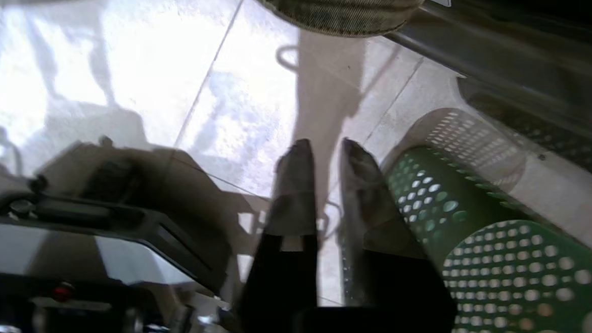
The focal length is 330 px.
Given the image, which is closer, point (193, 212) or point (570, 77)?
point (570, 77)

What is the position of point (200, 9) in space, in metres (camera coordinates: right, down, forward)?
(-0.168, -0.276, 0.567)

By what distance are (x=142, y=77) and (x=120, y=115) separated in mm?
96

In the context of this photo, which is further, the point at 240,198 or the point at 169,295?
the point at 240,198

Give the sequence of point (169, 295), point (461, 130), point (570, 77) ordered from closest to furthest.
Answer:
point (570, 77), point (169, 295), point (461, 130)

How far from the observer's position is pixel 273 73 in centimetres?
62.1

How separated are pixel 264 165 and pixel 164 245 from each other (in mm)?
281

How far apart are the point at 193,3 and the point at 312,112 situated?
0.954ft

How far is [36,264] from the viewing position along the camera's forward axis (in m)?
0.460

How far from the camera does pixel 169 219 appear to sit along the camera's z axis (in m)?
0.539

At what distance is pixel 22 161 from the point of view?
675mm

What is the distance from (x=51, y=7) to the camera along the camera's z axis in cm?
55.3

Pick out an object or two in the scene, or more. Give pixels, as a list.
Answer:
- laundry basket (480, 242)

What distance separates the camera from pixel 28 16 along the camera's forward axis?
0.558m

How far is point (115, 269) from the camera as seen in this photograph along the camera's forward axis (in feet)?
1.557

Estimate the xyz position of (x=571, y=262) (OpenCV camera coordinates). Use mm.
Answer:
(452, 157, 524)

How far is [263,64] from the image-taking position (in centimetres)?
61.3

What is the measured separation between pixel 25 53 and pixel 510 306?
0.997 meters
